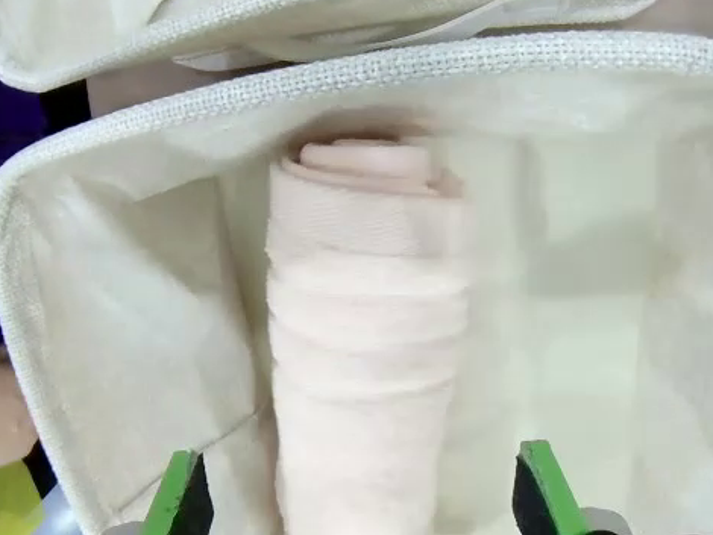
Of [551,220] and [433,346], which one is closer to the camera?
[433,346]

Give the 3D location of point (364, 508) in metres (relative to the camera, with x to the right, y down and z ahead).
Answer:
(0.003, 0.097, 0.207)

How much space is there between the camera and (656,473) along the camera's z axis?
20.2 cm

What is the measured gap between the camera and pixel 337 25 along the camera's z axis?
154 mm

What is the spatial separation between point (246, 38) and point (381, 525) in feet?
0.615

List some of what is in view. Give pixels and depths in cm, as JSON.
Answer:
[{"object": "pink towel", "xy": [364, 391], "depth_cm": 19.0}]

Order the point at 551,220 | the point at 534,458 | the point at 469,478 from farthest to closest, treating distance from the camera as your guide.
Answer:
the point at 469,478 → the point at 551,220 → the point at 534,458

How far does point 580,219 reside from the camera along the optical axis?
21.6 cm

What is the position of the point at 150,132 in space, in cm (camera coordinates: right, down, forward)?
(-4.7, -3.1, 11.8)

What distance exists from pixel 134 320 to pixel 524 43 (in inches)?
6.52

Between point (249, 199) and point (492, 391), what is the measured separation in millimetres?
144

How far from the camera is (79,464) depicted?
0.559 feet

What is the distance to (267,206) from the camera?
0.247 metres

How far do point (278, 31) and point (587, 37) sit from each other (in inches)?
3.61

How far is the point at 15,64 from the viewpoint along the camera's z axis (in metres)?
0.137

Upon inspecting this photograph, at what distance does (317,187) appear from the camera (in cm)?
17.2

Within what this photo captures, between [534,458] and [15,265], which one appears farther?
[15,265]

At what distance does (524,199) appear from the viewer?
220mm
